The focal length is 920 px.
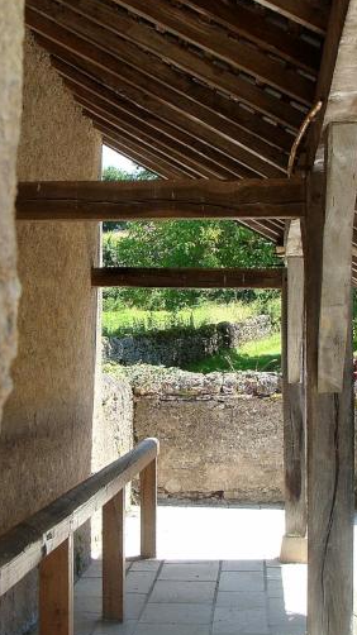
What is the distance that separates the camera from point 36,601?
19.1 ft

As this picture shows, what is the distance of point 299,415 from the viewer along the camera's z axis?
7320 mm

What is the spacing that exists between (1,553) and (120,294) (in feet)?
73.3

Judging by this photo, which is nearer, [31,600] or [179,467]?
[31,600]

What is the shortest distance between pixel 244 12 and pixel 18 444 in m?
2.91

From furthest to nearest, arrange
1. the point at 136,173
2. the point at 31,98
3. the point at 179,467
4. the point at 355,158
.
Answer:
the point at 136,173
the point at 179,467
the point at 31,98
the point at 355,158

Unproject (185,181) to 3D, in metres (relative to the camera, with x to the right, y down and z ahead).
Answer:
(0.03, -0.65, 4.34)

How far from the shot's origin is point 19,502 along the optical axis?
538cm

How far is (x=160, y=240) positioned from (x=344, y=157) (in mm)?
21418

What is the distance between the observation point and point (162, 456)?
10.2 m

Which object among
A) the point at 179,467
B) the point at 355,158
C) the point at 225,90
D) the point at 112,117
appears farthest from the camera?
the point at 179,467

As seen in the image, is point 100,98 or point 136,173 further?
point 136,173

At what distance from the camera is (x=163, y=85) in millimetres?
4921

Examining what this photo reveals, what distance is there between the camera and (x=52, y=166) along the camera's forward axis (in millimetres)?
6210

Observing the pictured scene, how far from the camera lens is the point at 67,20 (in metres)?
4.68

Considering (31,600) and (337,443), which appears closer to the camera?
(337,443)

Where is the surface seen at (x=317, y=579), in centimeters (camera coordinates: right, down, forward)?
(57, 109, 384)

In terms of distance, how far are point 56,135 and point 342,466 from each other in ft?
11.3

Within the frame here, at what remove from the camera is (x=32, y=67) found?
18.2 ft

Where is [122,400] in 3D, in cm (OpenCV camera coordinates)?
(-60, 89, 983)

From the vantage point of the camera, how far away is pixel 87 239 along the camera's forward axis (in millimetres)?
7631

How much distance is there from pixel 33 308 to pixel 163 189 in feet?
5.49

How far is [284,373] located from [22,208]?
3.62 m
